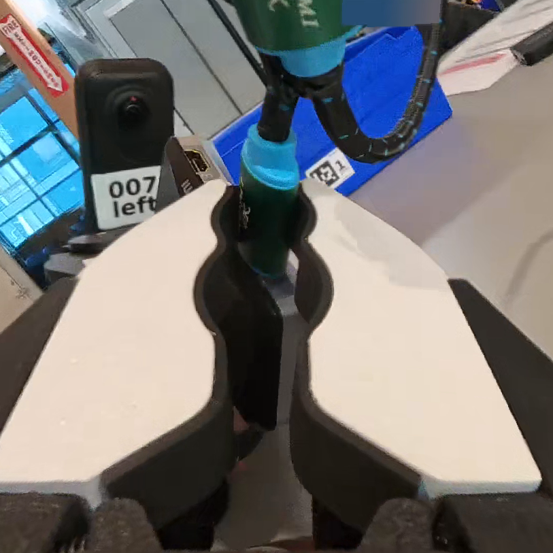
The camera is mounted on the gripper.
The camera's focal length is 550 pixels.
### Tell me the distance from the viewpoint to the spot at (3,238). Give it in inches.
190.8 in.

### Find the depth of the spot at (353,143). Give it in inches.
4.4 in.

### Tell me the distance from the camera to the spot at (26,243). Give it in inches.
181.0 in.

### What's the z-distance of the spot at (192,450) from the camera? Give it in inches.
2.9 in.

### What's the length of the vector from the spot at (353,143) to the spot at (390,115)? Give it in inches.
16.3 in.

### is the spot at (390,115) more distant from the lens than the spot at (129,374)
Return a boolean.
True

### Tell me the distance from the camera to the spot at (16,283). Give it in inches.
161.1 in.

